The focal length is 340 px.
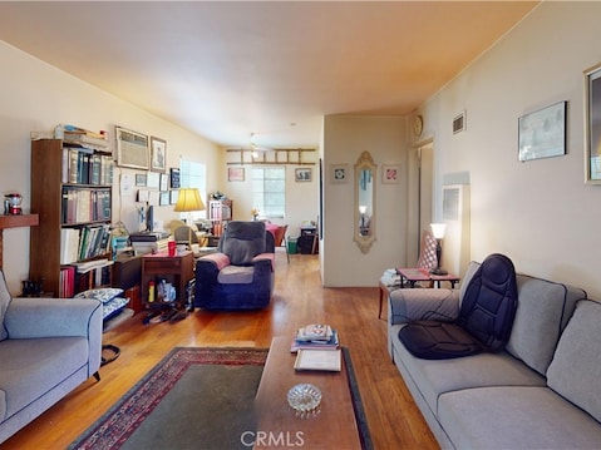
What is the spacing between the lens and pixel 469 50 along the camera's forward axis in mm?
2699

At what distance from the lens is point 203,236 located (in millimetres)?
6065

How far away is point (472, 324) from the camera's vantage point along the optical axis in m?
2.10

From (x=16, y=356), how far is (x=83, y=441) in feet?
2.02

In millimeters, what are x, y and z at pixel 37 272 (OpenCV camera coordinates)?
(-2219, 405, 2999)

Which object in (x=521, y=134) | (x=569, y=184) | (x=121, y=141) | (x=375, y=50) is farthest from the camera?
(x=121, y=141)

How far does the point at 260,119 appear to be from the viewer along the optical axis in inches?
208

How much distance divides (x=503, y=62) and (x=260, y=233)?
127 inches

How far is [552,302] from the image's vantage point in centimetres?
163

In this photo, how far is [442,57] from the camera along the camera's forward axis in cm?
283

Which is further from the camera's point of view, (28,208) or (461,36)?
(28,208)

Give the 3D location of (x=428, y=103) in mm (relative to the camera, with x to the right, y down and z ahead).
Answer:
(1620, -1527, 4118)

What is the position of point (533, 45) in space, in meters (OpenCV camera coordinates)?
(1.56, -1.20, 2.14)

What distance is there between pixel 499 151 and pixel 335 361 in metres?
2.06

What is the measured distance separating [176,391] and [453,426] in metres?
1.78

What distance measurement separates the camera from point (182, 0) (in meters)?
2.09

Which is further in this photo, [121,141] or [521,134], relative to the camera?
[121,141]

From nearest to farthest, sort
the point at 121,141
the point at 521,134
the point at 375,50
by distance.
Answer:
the point at 521,134 < the point at 375,50 < the point at 121,141

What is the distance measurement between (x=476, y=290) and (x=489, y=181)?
1.05 metres

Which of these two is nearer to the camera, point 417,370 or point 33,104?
point 417,370

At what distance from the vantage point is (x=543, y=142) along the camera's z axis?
80.2 inches

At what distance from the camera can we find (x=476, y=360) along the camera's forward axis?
1782mm

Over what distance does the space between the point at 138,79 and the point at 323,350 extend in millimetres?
3214
